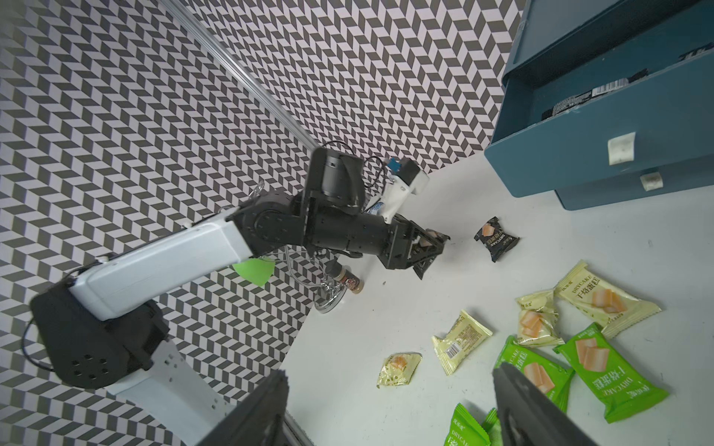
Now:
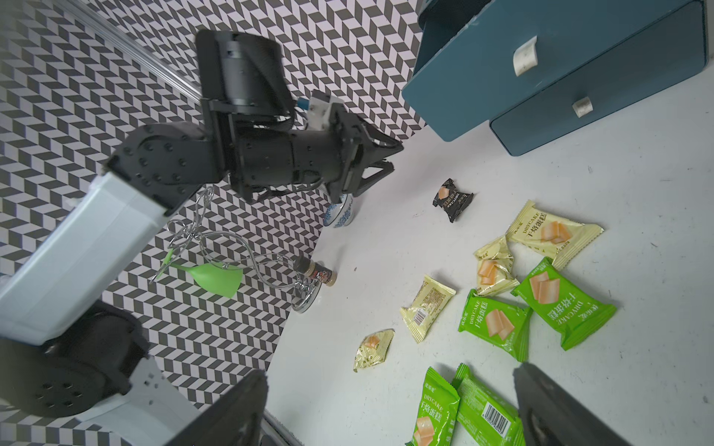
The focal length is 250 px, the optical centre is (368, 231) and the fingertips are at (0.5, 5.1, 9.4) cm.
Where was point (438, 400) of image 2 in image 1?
[467, 440]
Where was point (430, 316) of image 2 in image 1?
[463, 351]
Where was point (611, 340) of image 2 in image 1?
[659, 424]
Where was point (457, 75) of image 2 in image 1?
[544, 149]
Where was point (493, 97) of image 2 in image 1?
[573, 173]
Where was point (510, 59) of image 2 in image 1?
[603, 148]
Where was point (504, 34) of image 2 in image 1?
[602, 124]
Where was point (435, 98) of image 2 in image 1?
[515, 162]
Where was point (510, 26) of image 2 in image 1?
[610, 119]
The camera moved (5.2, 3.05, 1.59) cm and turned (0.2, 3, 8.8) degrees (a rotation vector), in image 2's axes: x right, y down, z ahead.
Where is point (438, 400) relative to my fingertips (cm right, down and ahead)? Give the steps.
In image 1: (467, 440)
Lens distortion: small
With the camera's turn undone = (467, 440) rotated by (-0.2, -3, -8.8) degrees = (482, 421)
Parallax in x = 482 − 438 = 44 px
Pixels from centre = 482 − 368 = 114 px
Depth = (focal length × move right − pixels from centre × move ahead) ÷ parallax = (250 × 5.2 − 114 × 1.59) ÷ 44 = (1300 − 181.26) ÷ 44 = 1118.74 ÷ 44 = 25.4 cm
Right of the camera ≈ 7.0 cm
Down from the camera ≈ 16.0 cm
Offset = (right, down, depth) − fingertips = (7.0, 16.0, 25.4) − (0.5, 5.1, 9.4) = (6.5, 10.9, 16.0) cm
Between the fingers? no
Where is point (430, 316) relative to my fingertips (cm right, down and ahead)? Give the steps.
In image 1: (463, 351)
Lens distortion: small
With the camera's turn undone = (463, 351) rotated by (-0.2, -3, -8.8) degrees = (465, 335)
Parallax in x = 465 − 430 = 35 px
Pixels from centre = 465 − 368 = 97 px
Depth = (focal length × move right − pixels from centre × move ahead) ÷ parallax = (250 × 5.2 − 97 × 1.59) ÷ 35 = (1300 − 154.23) ÷ 35 = 1145.77 ÷ 35 = 32.7 cm
Right of the camera ≈ 8.0 cm
Down from the camera ≈ 10.3 cm
Offset = (right, down, depth) − fingertips = (8.0, 10.3, 32.7) − (0.5, 5.1, 9.4) = (7.5, 5.2, 23.3) cm
Between the fingers? no
